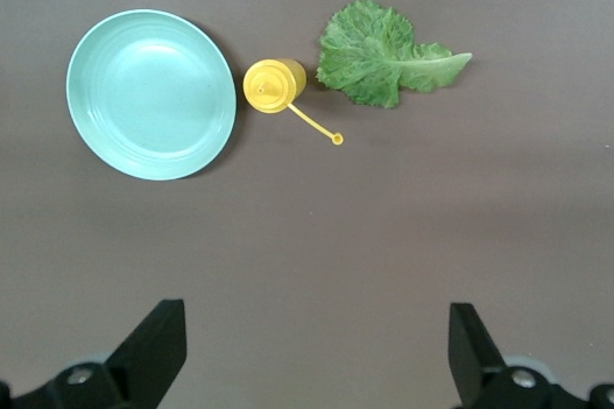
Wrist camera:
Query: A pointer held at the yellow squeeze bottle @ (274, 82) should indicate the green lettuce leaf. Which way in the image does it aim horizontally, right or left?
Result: right
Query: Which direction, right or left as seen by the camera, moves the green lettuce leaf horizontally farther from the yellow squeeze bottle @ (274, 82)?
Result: right
